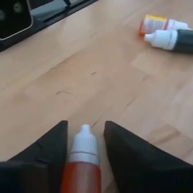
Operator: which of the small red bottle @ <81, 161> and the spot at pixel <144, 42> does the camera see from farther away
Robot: The spot at pixel <144, 42>
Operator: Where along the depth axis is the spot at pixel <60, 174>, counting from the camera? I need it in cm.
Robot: 7.9 cm
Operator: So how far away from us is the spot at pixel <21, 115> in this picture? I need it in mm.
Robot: 108 mm
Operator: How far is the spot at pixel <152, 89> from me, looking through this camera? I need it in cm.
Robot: 12.8 cm
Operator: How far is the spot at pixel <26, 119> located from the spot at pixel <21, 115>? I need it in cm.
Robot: 0.5 cm
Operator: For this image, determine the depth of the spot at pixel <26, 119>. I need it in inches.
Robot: 4.2 in
